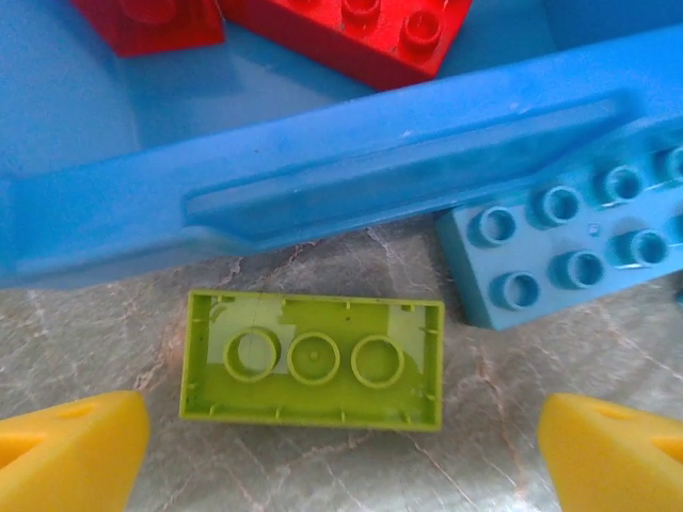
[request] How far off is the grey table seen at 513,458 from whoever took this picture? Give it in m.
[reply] approx. 0.114 metres
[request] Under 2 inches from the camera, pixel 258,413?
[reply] no
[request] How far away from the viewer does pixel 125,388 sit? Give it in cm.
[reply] approx. 11.5 centimetres
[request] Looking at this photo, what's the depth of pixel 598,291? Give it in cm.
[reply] approx. 10.0 centimetres
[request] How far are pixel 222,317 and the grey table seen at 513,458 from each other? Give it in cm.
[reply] approx. 8.8 centimetres
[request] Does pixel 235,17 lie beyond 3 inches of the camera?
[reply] yes
